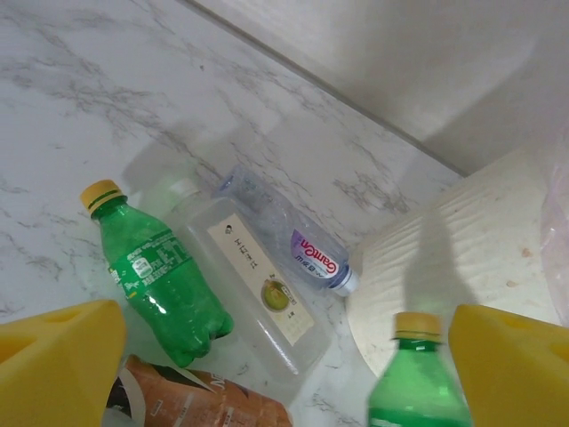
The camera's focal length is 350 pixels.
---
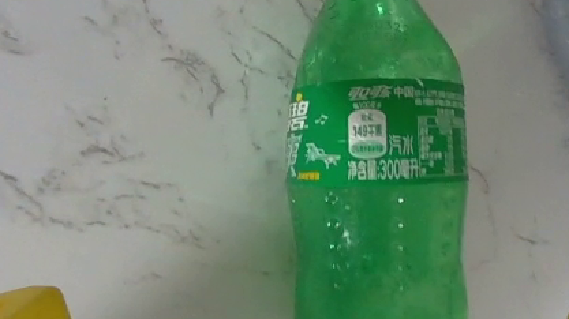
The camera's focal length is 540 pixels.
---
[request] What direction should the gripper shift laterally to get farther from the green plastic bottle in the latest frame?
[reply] left
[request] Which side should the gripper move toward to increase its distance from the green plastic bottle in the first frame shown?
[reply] right
